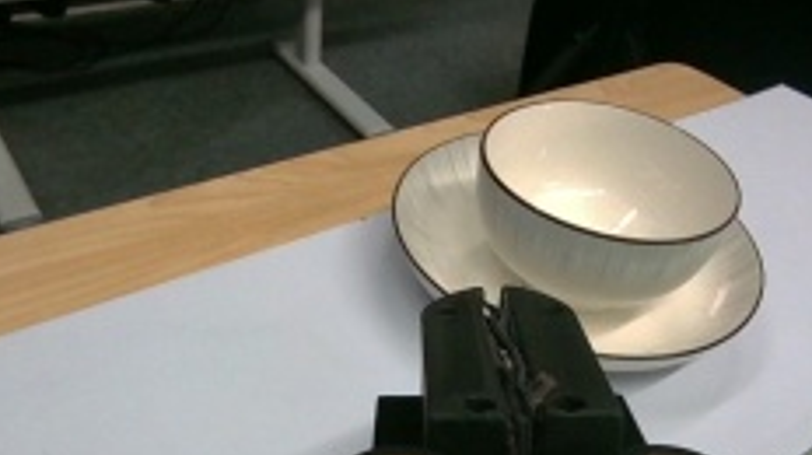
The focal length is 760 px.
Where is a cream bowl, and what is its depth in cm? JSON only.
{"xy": [607, 197], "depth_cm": 38.0}
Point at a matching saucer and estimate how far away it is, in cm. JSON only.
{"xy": [652, 337], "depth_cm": 34.2}
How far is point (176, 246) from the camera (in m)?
0.406
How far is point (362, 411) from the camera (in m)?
0.310
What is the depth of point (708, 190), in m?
0.346
